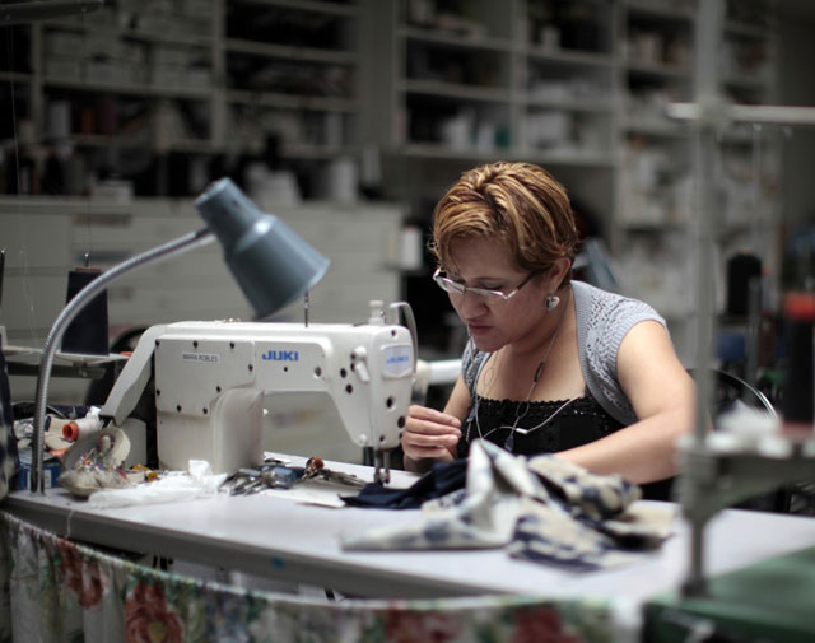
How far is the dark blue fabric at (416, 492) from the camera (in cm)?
148.6
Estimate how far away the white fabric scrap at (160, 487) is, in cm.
160.0
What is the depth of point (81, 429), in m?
1.75
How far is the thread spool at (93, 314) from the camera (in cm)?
186.4
